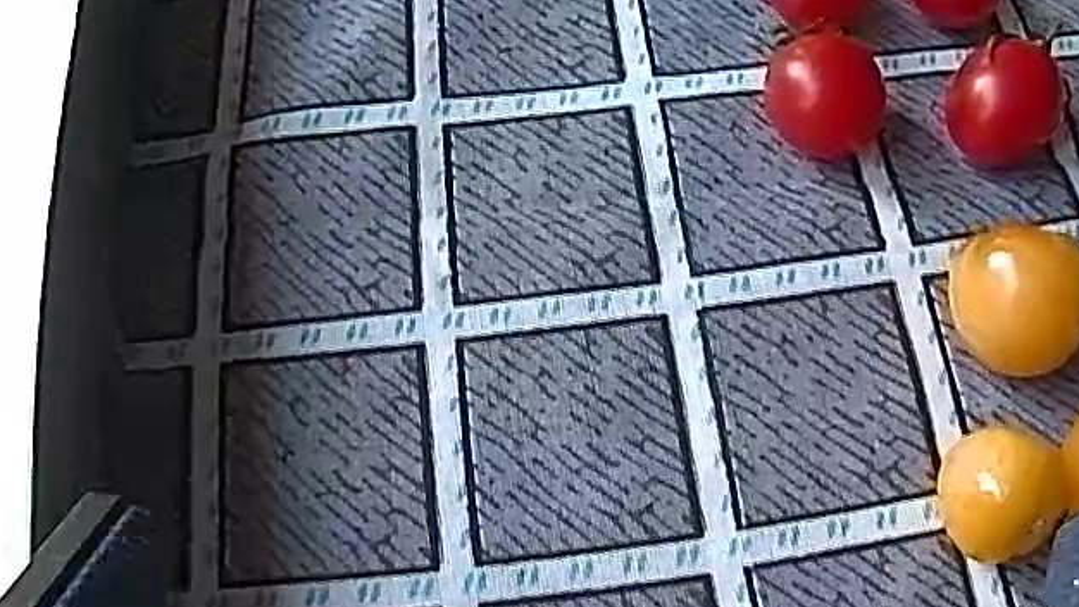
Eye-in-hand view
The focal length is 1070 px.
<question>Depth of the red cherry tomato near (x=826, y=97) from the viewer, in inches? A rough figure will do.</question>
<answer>About 7 in.</answer>
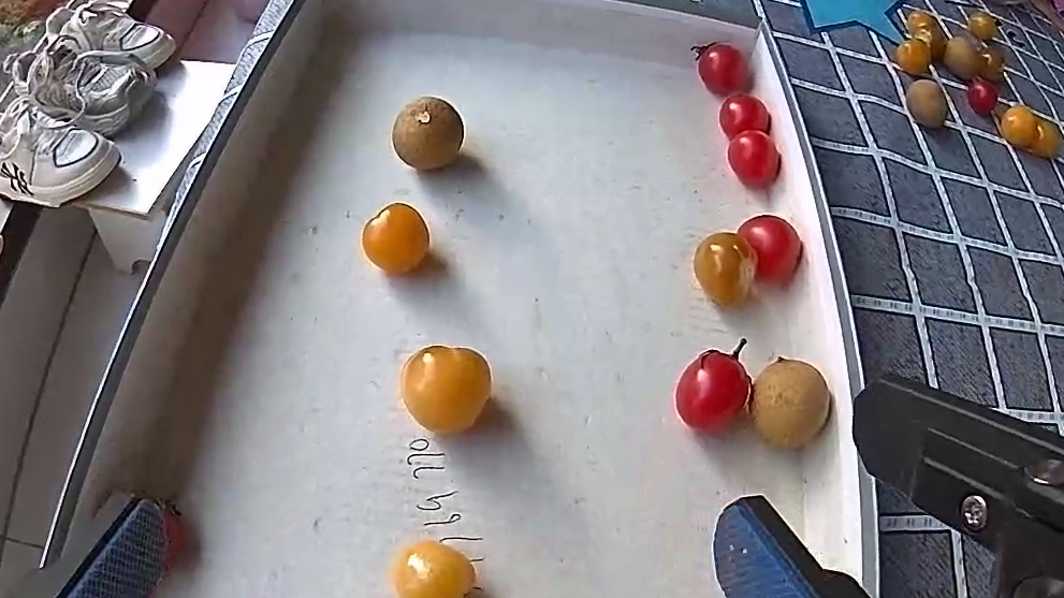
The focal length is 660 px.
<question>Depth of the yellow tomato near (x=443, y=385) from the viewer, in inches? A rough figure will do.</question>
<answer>About 7 in.</answer>
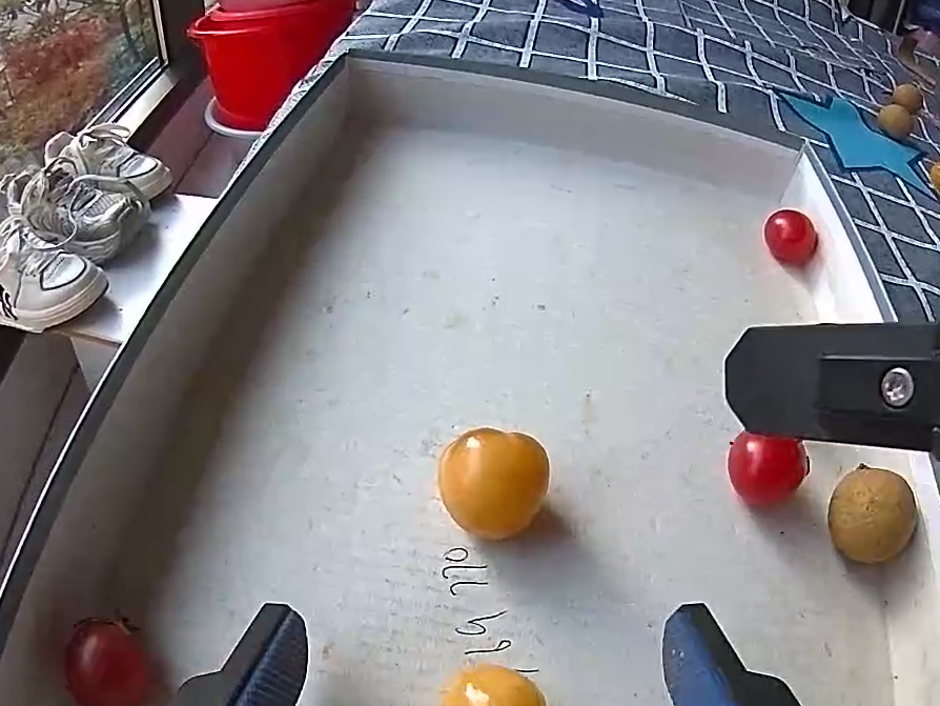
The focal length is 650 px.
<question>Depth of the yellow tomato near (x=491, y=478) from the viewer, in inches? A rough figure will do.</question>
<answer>About 5 in.</answer>
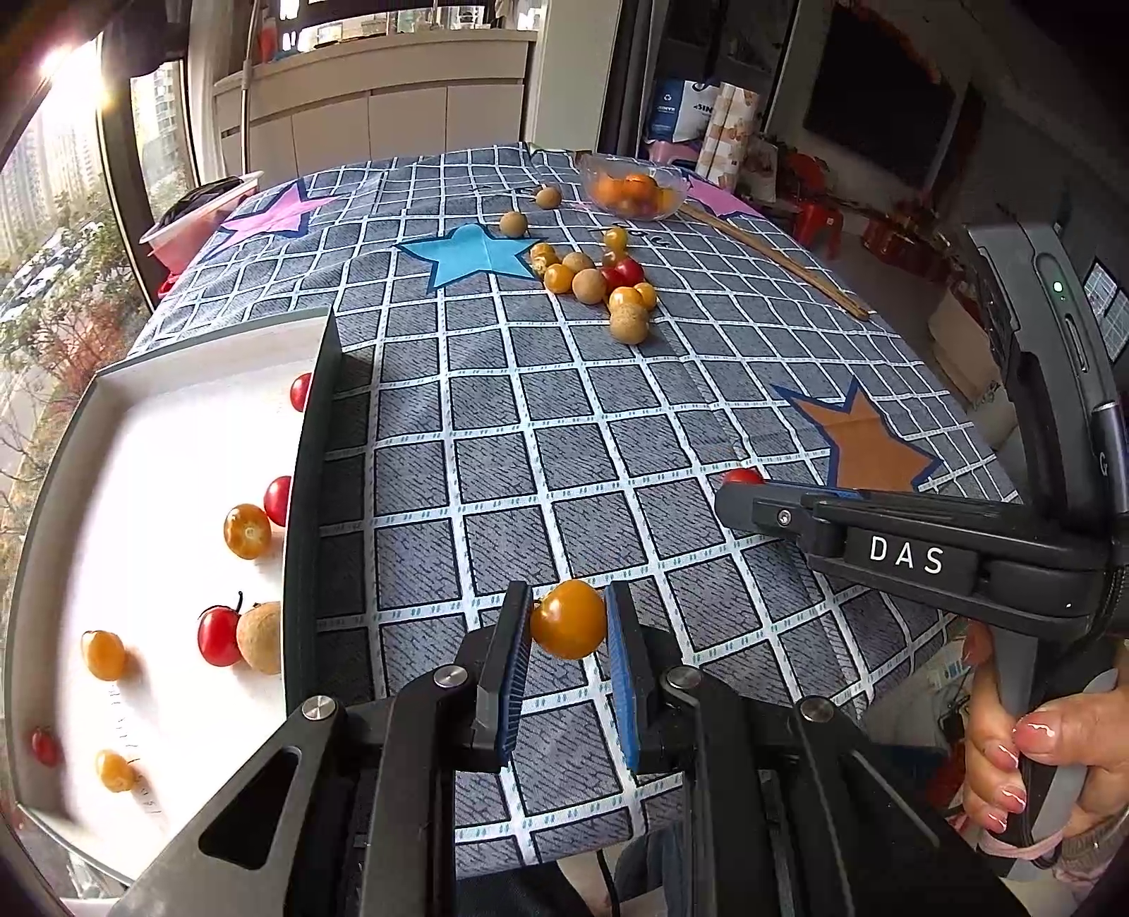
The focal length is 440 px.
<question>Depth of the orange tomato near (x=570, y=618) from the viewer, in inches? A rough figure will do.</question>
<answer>About 4 in.</answer>
